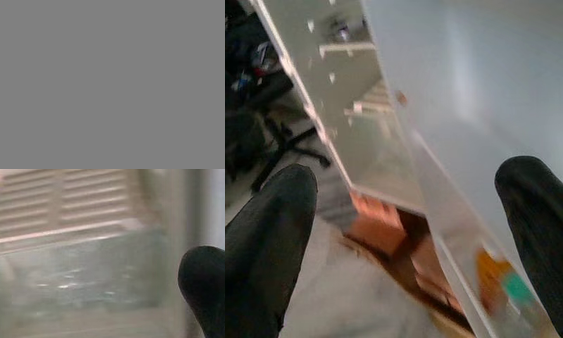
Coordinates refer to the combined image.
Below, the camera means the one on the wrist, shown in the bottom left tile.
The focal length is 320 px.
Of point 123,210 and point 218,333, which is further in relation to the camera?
point 123,210

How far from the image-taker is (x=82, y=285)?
64.6 cm

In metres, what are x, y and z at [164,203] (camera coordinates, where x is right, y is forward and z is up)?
(0.077, 0.493, 0.076)

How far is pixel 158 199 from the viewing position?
1.711 feet

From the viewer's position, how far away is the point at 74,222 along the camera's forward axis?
1.765 ft

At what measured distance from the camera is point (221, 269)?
0.084 metres

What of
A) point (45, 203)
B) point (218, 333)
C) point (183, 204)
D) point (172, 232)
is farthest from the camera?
point (45, 203)

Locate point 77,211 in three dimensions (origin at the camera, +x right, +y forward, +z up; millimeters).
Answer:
(-64, 559, 74)

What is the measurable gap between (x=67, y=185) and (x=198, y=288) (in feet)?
1.857

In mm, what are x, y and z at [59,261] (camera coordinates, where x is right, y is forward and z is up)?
(-100, 595, -14)

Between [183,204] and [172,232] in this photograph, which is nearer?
[183,204]

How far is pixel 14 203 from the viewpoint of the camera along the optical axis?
24.49 inches

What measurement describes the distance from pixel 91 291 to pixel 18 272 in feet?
0.504

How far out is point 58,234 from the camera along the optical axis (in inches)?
21.04

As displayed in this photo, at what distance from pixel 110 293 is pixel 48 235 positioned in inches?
7.99

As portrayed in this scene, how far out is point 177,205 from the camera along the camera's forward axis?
1.462 ft

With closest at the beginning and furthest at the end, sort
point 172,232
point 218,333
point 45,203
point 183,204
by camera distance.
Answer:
point 218,333 < point 183,204 < point 172,232 < point 45,203

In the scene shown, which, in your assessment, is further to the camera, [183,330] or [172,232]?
[183,330]

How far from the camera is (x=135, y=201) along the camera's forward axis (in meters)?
0.553

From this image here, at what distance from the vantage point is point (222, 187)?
246 mm

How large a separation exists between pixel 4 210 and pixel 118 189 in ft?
0.749

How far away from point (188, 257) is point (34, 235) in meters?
0.463

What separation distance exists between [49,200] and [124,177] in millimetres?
151
